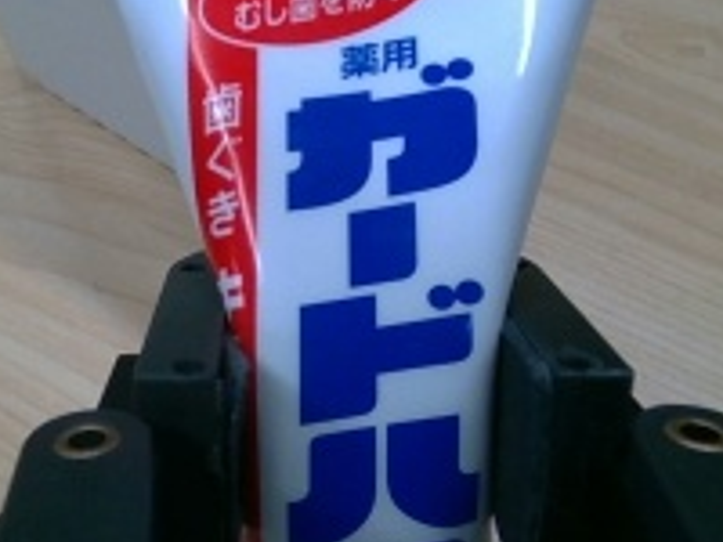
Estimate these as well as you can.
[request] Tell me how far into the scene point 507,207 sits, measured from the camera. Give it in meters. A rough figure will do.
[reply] 0.08 meters
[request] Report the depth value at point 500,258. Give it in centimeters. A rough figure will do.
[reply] 8 centimeters
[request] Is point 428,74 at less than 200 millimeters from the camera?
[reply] yes
